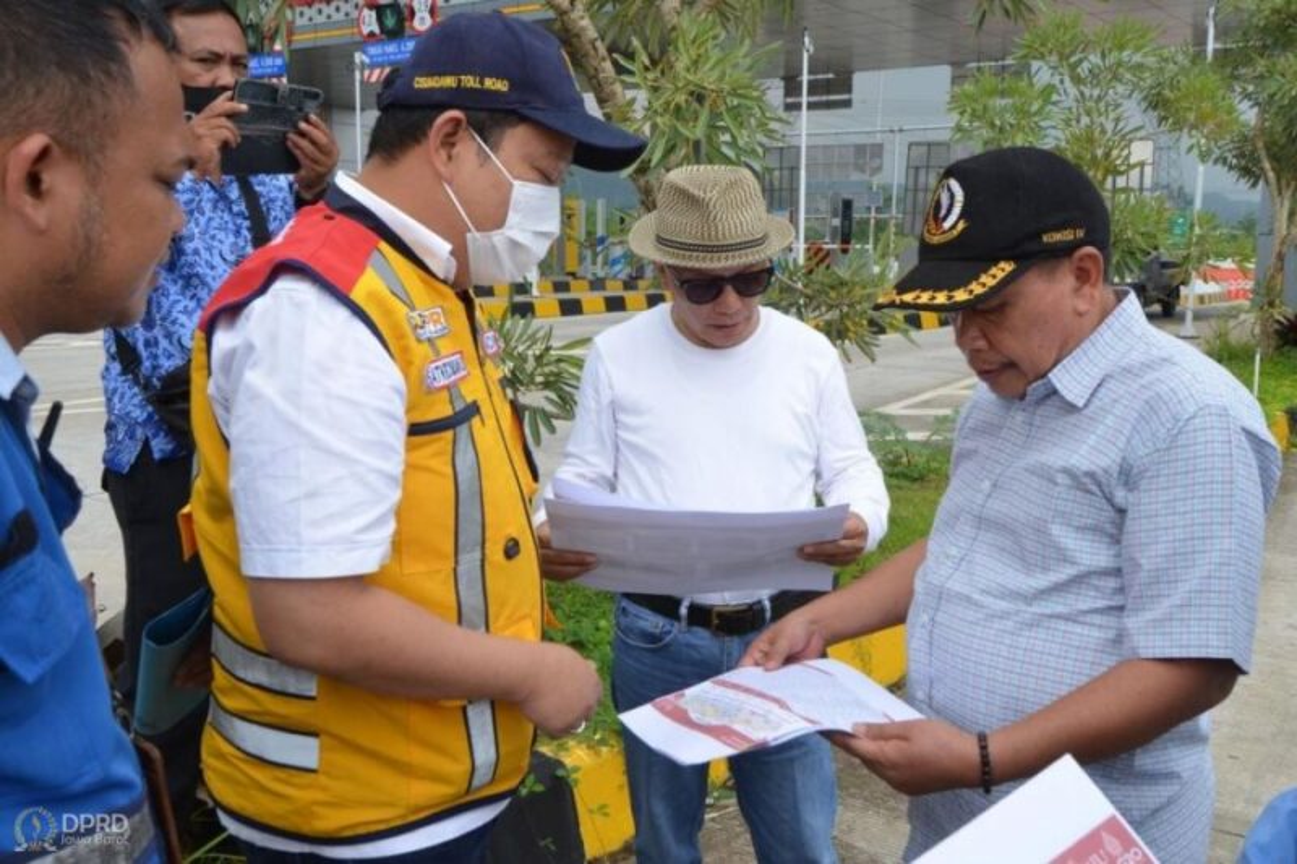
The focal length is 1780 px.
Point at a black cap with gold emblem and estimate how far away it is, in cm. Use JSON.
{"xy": [999, 227], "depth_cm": 191.3}
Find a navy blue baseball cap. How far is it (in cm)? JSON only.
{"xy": [508, 83], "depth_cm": 191.0}
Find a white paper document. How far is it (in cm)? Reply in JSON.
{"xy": [761, 710], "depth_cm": 201.0}
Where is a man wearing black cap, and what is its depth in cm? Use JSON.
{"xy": [388, 475], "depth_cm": 174.6}
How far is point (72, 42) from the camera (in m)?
1.48
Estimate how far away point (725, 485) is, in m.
2.55
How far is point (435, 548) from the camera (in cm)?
183.6
